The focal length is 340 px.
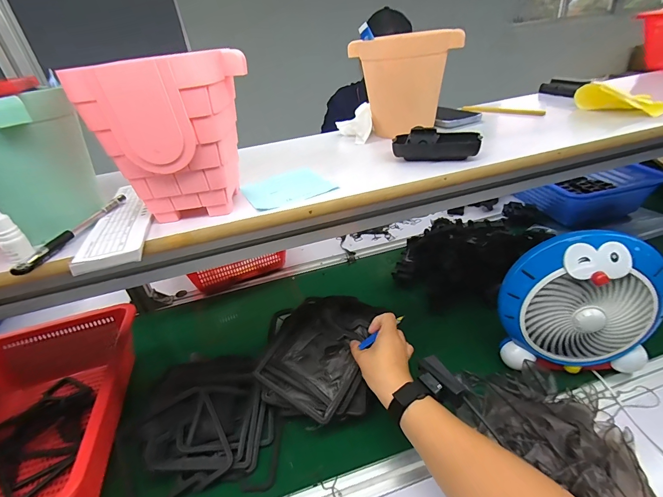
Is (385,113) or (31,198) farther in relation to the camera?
(385,113)

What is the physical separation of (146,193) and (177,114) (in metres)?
0.098

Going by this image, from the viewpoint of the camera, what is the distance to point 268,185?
45.6 cm

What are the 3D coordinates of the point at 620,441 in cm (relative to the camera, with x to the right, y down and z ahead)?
(39.7, 26.6, 47.3)

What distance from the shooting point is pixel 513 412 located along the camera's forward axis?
51.1 cm

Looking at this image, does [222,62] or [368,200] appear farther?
[368,200]

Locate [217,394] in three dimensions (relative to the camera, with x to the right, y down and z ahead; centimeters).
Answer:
(-19.5, 24.9, 58.7)

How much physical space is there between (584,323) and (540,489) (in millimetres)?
298

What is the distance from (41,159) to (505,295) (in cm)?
63.2

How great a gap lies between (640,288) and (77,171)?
0.755 m

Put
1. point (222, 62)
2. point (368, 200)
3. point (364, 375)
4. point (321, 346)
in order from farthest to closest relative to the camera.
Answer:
point (321, 346) > point (364, 375) > point (368, 200) > point (222, 62)

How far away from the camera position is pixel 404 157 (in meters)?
0.469

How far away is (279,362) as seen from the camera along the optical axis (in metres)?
0.585

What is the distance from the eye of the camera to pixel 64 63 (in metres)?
1.110

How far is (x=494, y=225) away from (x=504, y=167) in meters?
0.532

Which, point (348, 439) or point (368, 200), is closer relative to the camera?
point (368, 200)

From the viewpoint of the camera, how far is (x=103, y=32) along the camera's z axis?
1.169 m

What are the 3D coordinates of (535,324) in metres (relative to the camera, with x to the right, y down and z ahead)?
(0.326, 0.121, 0.549)

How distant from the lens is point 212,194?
0.369m

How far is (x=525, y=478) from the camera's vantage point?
12.83 inches

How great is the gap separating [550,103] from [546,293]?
0.416 metres

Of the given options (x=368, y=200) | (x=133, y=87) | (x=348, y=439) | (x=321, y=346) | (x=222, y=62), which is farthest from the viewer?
(x=321, y=346)

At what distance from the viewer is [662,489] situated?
1.404 feet
